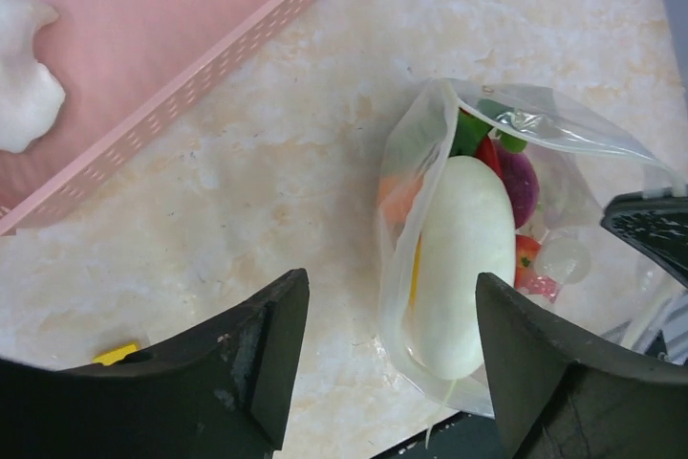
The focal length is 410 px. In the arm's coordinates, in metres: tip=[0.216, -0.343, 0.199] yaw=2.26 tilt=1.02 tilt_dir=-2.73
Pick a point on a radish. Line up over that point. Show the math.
Radish: at (467, 229)
Where the gripper would land: (290, 274)
Gap right in the picture ≈ 0.065 m
Gap up in the picture ≈ 0.025 m
Picture right, in the arm's axes = (cos(yaw), sin(yaw)) = (cos(2.26), sin(2.26)) = (-0.636, 0.772)
Picture up, in the arm's axes = (-sin(yaw), cos(yaw)) = (-0.772, -0.636)
Move = gap right × picture right + gap up × picture up = 0.065 × (-0.636, 0.772) + 0.025 × (-0.772, -0.636) = (-0.061, 0.034) m
New position = tip + move = (0.216, -0.343) + (-0.061, 0.034) = (0.155, -0.309) m
Distance to move = √((-0.061)² + 0.034²) = 0.070 m
Lined up to begin with (within 0.02 m)? 0.070 ≥ 0.02, so no
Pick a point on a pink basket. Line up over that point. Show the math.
Pink basket: at (139, 54)
Where the gripper would land: (290, 274)
Gap right in the picture ≈ -0.108 m
Gap up in the picture ≈ 0.149 m
Picture right, in the arm's axes = (cos(yaw), sin(yaw)) = (cos(2.26), sin(2.26)) = (-0.636, 0.772)
Picture up, in the arm's axes = (-sin(yaw), cos(yaw)) = (-0.772, -0.636)
Move = gap right × picture right + gap up × picture up = -0.108 × (-0.636, 0.772) + 0.149 × (-0.772, -0.636) = (-0.046, -0.178) m
New position = tip + move = (0.216, -0.343) + (-0.046, -0.178) = (0.170, -0.521) m
Distance to move = √((-0.046)² + (-0.178)²) = 0.184 m
Lined up to begin with (within 0.02 m)? 0.184 ≥ 0.02, so no
